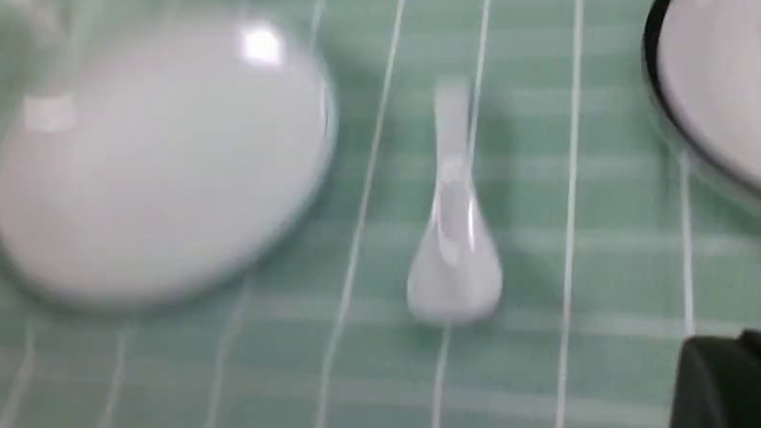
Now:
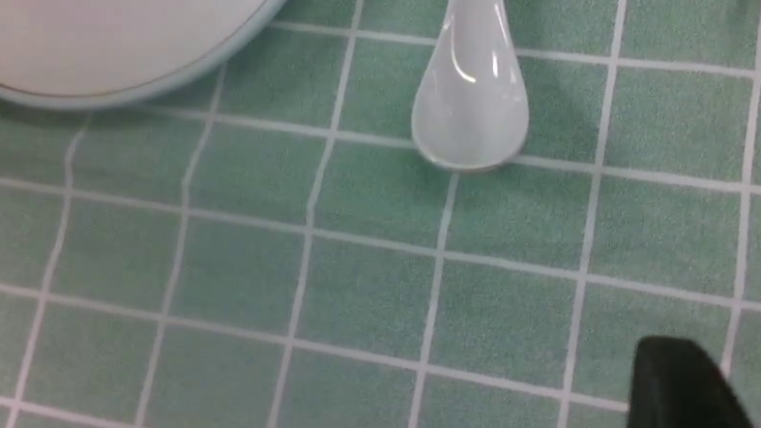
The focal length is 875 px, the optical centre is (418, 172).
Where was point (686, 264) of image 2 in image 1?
[645, 396]
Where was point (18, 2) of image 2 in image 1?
[90, 222]
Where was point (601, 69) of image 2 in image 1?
[561, 244]
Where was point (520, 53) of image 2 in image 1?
[494, 233]
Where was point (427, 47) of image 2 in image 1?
[418, 238]
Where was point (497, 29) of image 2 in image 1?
[473, 218]
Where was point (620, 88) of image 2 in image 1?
[577, 258]
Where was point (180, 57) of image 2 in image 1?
[219, 253]
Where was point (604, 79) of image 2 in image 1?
[564, 252]
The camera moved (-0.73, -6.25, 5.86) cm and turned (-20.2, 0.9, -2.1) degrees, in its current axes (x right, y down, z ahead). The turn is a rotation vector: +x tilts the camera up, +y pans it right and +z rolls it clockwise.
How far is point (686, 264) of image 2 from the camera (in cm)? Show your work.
Same point in image 1: (645, 396)
Lens distortion: small
Corrected for the turn = (645, 396) rotated by (20.2, -0.9, 2.1) degrees = (622, 90)
Parallax in y = 90 − 264 = -174 px
Pixels from centre = 90 − 172 = -82 px
Depth = (focal length × move down − pixels from centre × move ahead) ÷ parallax = (875 × (-6.25) − (-82) × 5.86) ÷ (-174) = (-5468.75 − (-480.52)) ÷ (-174) = -4988.23 ÷ (-174) = 28.7 cm
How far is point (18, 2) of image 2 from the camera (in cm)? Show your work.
Same point in image 1: (90, 222)
Lens distortion: small
Corrected for the turn = (90, 222) rotated by (20.2, -0.9, 2.1) degrees = (63, -108)
Parallax in y = -108 − 2 = -110 px
Pixels from centre = -108 − 172 = -280 px
Depth = (focal length × move down − pixels from centre × move ahead) ÷ parallax = (875 × (-6.25) − (-280) × 5.86) ÷ (-110) = (-5468.75 − (-1640.8)) ÷ (-110) = -3827.95 ÷ (-110) = 34.8 cm
